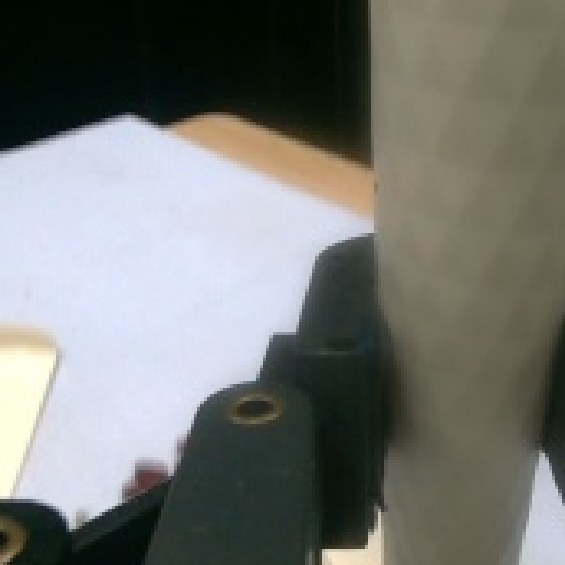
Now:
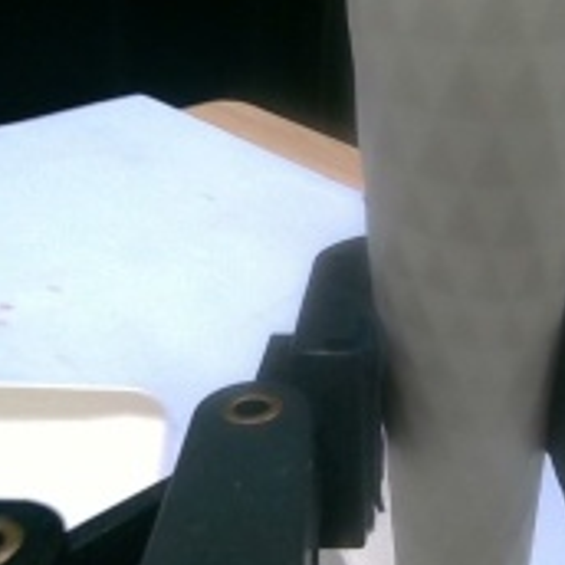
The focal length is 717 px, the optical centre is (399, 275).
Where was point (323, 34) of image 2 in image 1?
[336, 40]
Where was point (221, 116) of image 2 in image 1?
[203, 131]
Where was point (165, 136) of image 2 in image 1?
[144, 154]
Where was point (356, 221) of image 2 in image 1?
[303, 222]
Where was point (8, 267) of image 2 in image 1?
out of view
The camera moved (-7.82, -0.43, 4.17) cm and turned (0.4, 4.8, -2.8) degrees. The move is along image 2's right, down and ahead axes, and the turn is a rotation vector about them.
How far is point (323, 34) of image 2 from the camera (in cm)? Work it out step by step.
Match in image 1: (336, 40)
Lens distortion: small
Without the rotation = (336, 40) rotated by (-0.4, -4.8, 2.8) degrees = (287, 39)
Shift in x = 287 - 323 = -36 px
Pixels from centre = 287 - 399 = -112 px
Depth = (focal length · move right - pixels from centre · move ahead) / shift = (717 · (-7.82) - (-112) · 4.17) / (-36) = (-5606.94 - (-467.04)) / (-36) = -5139.9 / (-36) = 142.8 cm
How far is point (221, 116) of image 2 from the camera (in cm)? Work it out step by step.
Match in image 1: (203, 131)
Lens distortion: small
Without the rotation = (203, 131) rotated by (-0.4, -4.8, 2.8) degrees = (145, 121)
Shift in x = 145 - 221 = -76 px
Pixels from centre = 145 - 399 = -254 px
Depth = (focal length · move right - pixels from centre · move ahead) / shift = (717 · (-7.82) - (-254) · 4.17) / (-76) = (-5606.94 - (-1059.18)) / (-76) = -4547.76 / (-76) = 59.8 cm
